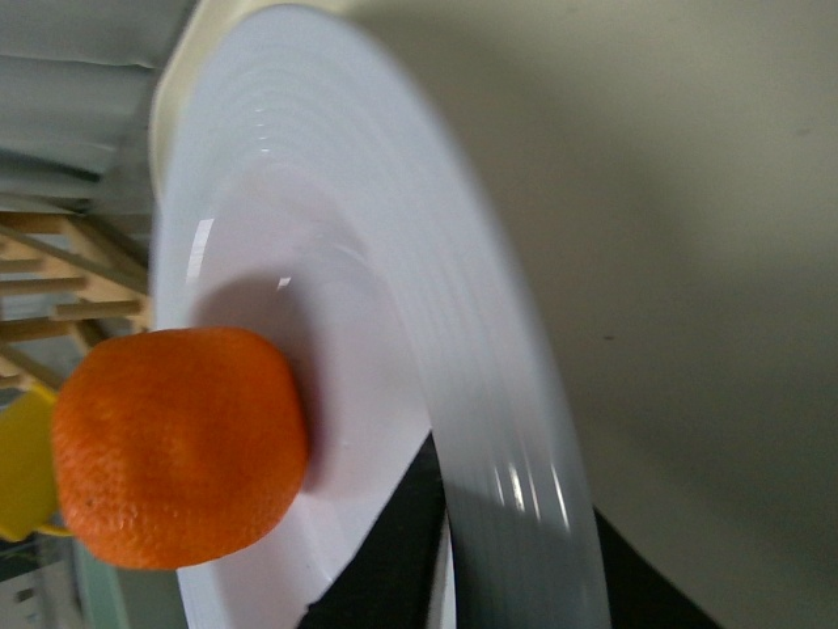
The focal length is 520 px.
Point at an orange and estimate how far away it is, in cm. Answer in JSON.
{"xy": [181, 446], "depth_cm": 12.7}
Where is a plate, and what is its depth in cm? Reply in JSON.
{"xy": [406, 291], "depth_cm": 8.0}
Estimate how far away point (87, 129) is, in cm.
32.5
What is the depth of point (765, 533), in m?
0.080
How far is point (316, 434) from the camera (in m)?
0.166
